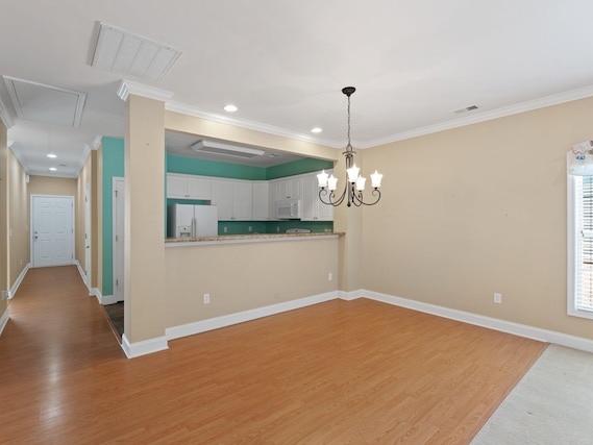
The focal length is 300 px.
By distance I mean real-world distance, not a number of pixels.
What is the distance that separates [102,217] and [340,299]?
13.8 feet

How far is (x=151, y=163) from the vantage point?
3.16m

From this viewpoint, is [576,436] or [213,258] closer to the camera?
[576,436]

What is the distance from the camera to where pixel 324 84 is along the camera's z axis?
3.07 metres

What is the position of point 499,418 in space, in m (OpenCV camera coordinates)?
(1.43, 1.38, 2.22)

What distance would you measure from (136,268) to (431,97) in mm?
3692

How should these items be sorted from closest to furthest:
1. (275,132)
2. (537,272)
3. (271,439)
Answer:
(271,439) → (537,272) → (275,132)

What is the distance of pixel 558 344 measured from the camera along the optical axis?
351cm

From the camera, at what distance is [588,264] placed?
3390mm

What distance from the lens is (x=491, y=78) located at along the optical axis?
3041 millimetres

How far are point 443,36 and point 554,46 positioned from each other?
96 centimetres

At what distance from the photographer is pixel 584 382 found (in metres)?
2.73

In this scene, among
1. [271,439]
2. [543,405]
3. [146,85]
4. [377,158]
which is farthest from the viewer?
[377,158]

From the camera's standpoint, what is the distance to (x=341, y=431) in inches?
79.9

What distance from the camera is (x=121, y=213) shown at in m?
4.95

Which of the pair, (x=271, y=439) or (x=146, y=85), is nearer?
(x=271, y=439)

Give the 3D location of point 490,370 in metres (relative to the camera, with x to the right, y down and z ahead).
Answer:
(1.79, 1.37, 2.91)

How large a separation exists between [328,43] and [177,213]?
4.08 metres

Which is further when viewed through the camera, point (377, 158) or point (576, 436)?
point (377, 158)

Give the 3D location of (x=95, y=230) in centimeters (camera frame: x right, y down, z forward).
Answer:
(-363, 15, 530)

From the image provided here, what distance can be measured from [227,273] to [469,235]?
329 cm

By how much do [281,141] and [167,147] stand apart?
93.4 inches

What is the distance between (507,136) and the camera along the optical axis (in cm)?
387
